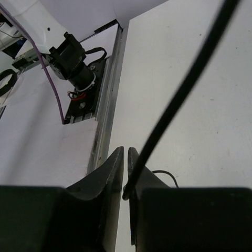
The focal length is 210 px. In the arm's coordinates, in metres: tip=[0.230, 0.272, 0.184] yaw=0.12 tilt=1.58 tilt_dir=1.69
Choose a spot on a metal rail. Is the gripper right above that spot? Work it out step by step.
Metal rail: pixel (104, 131)
Spot straight below the gripper: (186, 216)
Error right in the image ≈ -0.152 m
Error up in the image ≈ 0.199 m
Image right, in the arm's axes = (cos(yaw), sin(yaw)) = (cos(0.12), sin(0.12)) = (0.993, 0.120)
Image up, in the arm's axes = (-sin(yaw), cos(yaw)) = (-0.120, 0.993)
Move = error right × image right + error up × image up = -0.152 × (0.993, 0.120) + 0.199 × (-0.120, 0.993) = (-0.175, 0.179) m
New position = tip + move = (0.230, 0.272) + (-0.175, 0.179) = (0.055, 0.451) m
Distance to move = √((-0.175)² + 0.179²) = 0.250 m
Lined up (within 0.02 m)? 0.250 ≥ 0.02, so no
